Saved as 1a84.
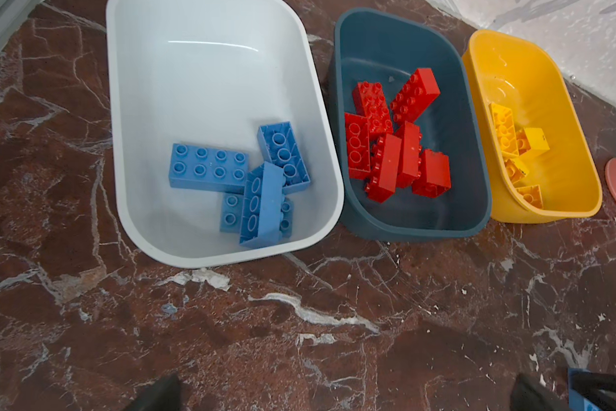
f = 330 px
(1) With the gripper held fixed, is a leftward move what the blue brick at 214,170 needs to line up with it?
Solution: no
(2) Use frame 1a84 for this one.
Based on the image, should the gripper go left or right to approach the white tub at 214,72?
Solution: left
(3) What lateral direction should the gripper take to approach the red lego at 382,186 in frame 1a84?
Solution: right
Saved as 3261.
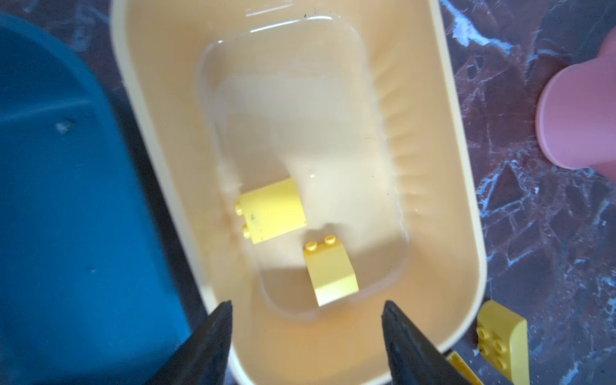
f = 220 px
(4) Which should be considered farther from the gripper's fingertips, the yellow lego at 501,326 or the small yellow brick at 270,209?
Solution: the yellow lego
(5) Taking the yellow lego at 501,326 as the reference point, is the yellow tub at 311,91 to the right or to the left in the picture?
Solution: left
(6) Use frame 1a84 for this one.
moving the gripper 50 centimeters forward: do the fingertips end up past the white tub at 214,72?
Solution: yes
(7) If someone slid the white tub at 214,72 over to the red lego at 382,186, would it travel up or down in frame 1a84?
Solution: down
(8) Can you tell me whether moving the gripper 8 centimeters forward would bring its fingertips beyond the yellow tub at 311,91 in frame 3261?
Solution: no
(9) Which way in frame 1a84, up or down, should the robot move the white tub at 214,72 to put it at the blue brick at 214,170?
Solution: down
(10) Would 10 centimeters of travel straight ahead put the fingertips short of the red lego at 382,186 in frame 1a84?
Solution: yes
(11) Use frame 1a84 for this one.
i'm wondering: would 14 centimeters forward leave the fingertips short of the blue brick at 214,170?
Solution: yes
